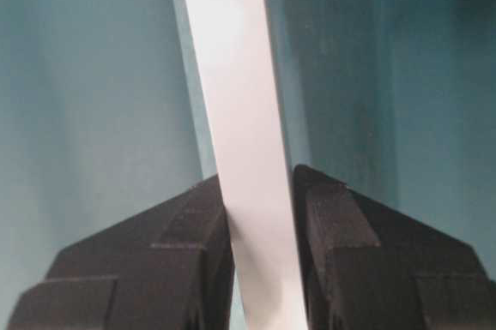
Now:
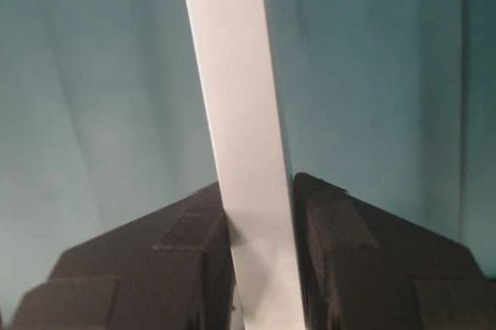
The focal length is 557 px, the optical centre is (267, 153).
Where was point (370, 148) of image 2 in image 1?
out of view
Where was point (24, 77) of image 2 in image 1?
out of view
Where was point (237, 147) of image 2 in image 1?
moved
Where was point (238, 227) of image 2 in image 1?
moved
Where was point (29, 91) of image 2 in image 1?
out of view
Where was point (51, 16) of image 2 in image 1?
out of view
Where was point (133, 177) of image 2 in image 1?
out of view
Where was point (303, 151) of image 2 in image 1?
out of view
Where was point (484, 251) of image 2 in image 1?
out of view
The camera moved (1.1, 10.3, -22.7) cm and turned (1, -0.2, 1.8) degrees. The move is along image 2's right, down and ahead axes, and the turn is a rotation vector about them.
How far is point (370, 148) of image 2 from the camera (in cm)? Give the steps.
In image 1: out of view, so can't triangulate
Estimated depth ≈ 47.2 cm
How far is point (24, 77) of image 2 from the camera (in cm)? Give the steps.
In image 1: out of view, so can't triangulate
Estimated depth ≈ 46.8 cm
